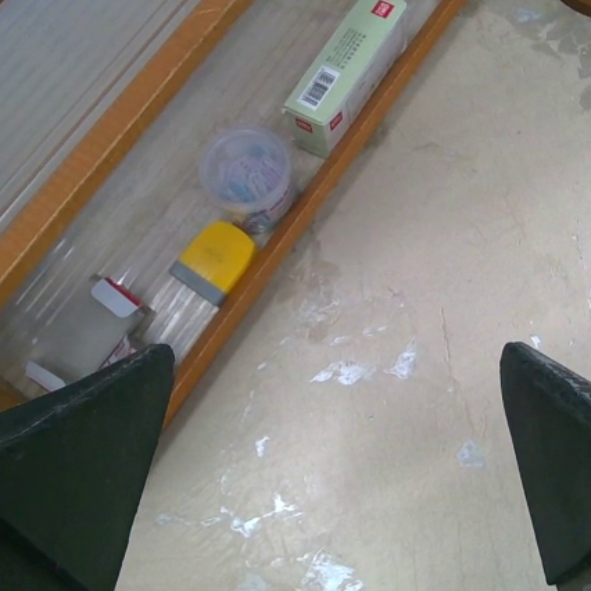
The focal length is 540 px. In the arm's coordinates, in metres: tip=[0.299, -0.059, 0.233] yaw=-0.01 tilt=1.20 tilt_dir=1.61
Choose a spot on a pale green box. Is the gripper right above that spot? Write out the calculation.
Pale green box: at (332, 93)
Where the gripper would land: (388, 423)
Error right in the picture ≈ -0.030 m
Error up in the picture ≈ 0.208 m
Picture right, in the arm's axes = (cos(yaw), sin(yaw)) = (cos(-0.01), sin(-0.01)) = (1.000, -0.010)
Picture up, in the arm's axes = (-sin(yaw), cos(yaw)) = (0.010, 1.000)
Move = error right · picture right + error up · picture up = -0.030 · (1.000, -0.010) + 0.208 · (0.010, 1.000) = (-0.028, 0.208) m
Target = tip + move = (0.299, -0.059) + (-0.028, 0.208) = (0.271, 0.149) m
Length of the move = √((-0.028)² + 0.208²) = 0.210 m
Lined up (within 0.02 m)? 0.210 ≥ 0.02, so no
